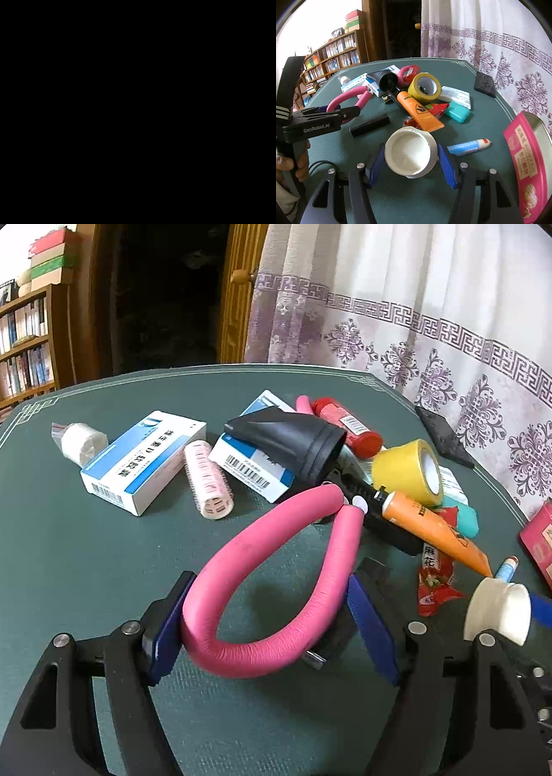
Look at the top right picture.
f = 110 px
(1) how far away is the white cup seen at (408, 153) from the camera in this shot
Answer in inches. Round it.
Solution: 4 inches.
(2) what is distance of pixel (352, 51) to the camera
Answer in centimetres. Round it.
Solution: Maybe 111 centimetres.
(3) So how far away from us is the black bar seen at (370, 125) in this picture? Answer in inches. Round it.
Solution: I'd say 7 inches.
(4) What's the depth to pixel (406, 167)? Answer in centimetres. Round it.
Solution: It's 10 centimetres away.
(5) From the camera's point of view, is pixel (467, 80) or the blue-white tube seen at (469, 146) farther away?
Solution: Pixel (467, 80) is further away.
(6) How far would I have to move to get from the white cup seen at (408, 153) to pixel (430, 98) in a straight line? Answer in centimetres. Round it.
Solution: Somewhere around 12 centimetres.
